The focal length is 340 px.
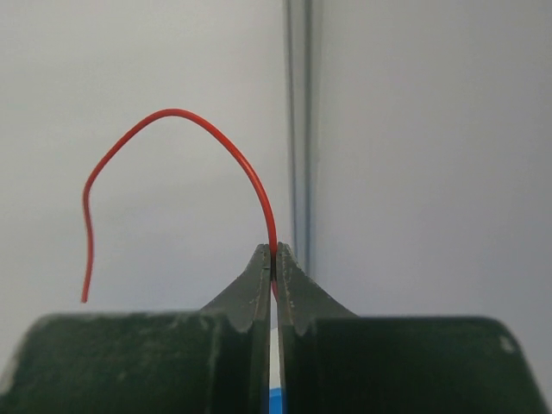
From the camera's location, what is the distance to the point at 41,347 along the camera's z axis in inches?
1.25

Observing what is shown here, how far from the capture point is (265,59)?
38.5 centimetres

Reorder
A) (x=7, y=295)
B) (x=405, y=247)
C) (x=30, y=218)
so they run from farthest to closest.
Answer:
(x=7, y=295), (x=30, y=218), (x=405, y=247)

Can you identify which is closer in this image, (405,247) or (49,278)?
(405,247)

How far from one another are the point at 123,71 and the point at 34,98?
0.277ft

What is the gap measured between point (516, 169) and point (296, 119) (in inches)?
10.19

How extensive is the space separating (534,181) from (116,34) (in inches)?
14.35

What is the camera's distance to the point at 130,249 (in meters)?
0.450

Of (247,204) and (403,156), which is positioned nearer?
(403,156)

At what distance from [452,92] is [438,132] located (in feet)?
0.108

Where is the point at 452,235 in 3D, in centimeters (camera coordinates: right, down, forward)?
(15.1, 2.1, 28.8)

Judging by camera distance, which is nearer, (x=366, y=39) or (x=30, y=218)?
(x=366, y=39)

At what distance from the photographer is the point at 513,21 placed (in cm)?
20.1

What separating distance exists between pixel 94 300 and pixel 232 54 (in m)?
0.379

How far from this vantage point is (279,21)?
1.216 ft

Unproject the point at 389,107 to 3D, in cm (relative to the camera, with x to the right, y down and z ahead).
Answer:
(10.5, -9.8, 31.4)

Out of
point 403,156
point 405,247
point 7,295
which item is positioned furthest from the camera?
point 7,295

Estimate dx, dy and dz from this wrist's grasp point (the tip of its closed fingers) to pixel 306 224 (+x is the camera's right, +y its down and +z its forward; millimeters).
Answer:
(48, 3, 381)

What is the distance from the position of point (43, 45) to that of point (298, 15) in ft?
0.810

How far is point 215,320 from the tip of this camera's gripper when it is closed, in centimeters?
11.5

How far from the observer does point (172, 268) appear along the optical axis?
50.0cm

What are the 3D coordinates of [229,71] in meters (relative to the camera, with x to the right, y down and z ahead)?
(-0.053, -0.157, 0.375)

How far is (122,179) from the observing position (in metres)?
0.392

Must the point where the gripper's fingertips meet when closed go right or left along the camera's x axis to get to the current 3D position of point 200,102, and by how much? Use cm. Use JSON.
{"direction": "left", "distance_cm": 8.6}

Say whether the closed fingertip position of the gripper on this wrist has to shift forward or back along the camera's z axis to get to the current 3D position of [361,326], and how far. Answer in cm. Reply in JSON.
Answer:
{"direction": "back", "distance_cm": 11.7}

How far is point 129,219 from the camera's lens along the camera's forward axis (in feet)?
1.390

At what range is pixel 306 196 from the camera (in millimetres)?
497
